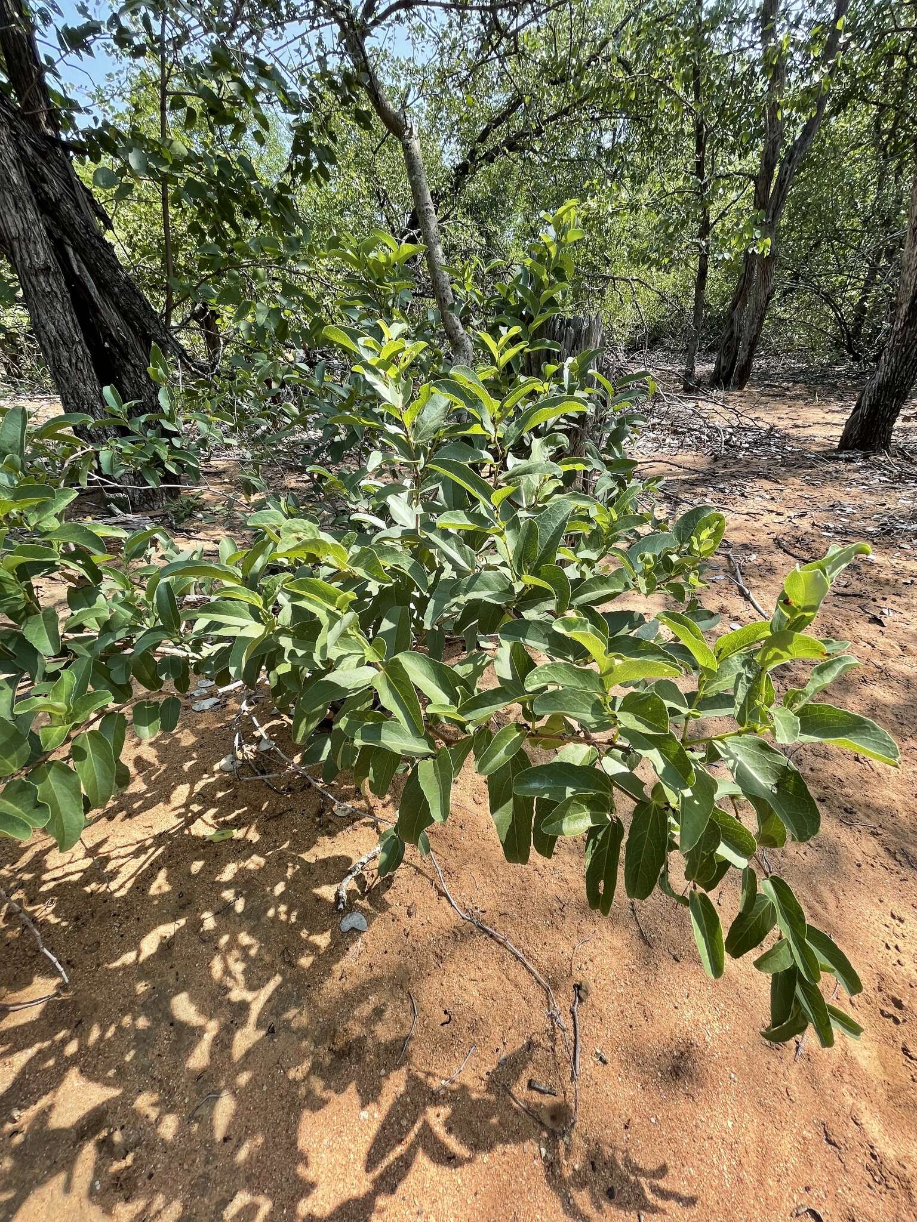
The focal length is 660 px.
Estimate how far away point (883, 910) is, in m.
0.86
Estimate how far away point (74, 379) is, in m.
1.89
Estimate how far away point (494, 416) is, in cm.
70.4
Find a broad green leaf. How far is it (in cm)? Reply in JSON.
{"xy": [511, 809], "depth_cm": 53.9}
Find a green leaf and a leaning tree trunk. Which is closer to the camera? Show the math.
Green leaf: at (772, 782), depth: about 43.7 cm
Leaning tree trunk: at (745, 321), depth: about 421.9 cm
Compare the depths: 43.7 < 421.9
Answer: green leaf
